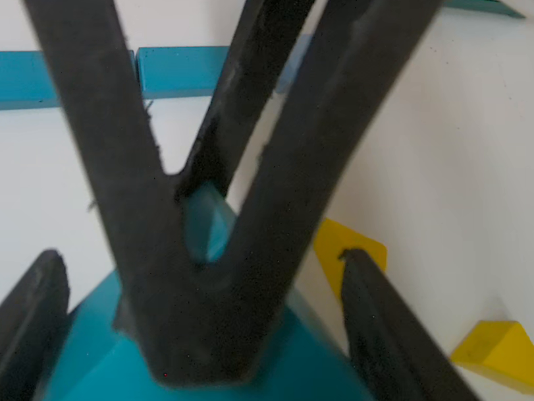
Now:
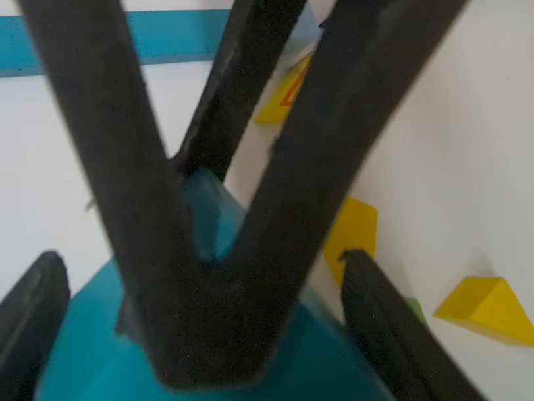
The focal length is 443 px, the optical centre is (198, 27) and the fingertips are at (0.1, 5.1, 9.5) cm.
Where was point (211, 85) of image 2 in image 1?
[214, 104]
